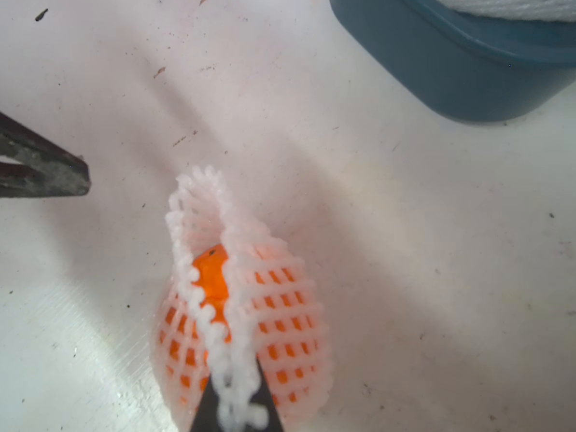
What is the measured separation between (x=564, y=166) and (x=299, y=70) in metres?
0.149

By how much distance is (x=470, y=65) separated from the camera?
14.8 centimetres

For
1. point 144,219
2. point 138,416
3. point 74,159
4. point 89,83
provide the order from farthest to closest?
point 89,83 → point 144,219 → point 138,416 → point 74,159

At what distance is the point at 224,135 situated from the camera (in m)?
0.198

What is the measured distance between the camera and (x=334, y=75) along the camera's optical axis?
207mm

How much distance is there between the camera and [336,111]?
20.0cm

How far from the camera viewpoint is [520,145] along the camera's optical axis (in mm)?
192

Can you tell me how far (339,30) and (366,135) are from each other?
0.074 meters

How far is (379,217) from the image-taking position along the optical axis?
0.603ft

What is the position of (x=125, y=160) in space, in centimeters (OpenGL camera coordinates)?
(-10.6, 3.3, -19.6)

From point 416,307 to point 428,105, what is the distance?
0.102 metres

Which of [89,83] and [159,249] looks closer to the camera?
[159,249]

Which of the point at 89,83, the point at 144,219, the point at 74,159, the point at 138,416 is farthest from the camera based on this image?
the point at 89,83

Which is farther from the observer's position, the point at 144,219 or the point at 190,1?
the point at 190,1

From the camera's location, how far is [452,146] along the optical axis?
193 millimetres

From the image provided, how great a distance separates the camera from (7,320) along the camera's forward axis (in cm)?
17.3

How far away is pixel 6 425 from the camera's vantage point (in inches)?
6.32

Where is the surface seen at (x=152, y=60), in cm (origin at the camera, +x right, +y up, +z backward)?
(-9.8, 10.5, -21.5)

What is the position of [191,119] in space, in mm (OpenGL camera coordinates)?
(-64, 59, -202)

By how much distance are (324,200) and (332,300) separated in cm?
5.0

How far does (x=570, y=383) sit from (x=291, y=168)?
153mm

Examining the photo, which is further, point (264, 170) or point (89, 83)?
point (89, 83)

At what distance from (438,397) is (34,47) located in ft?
1.117
